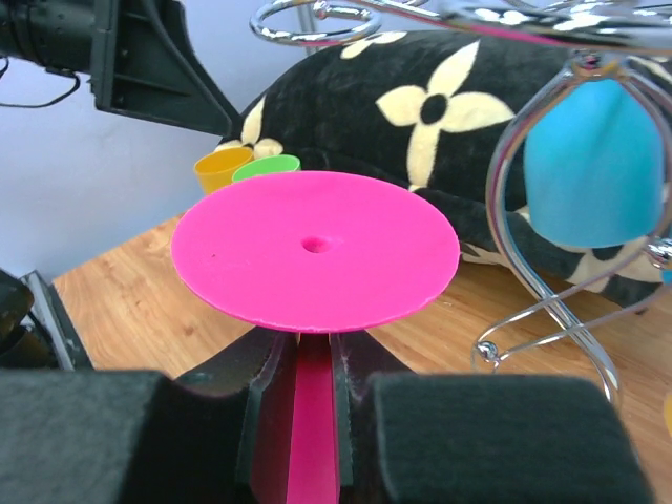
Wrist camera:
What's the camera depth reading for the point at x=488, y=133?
38.9 centimetres.
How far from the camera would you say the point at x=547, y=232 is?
28.5 centimetres.
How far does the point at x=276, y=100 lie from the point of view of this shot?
65.5 centimetres.
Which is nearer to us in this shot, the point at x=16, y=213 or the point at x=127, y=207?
The point at x=16, y=213.
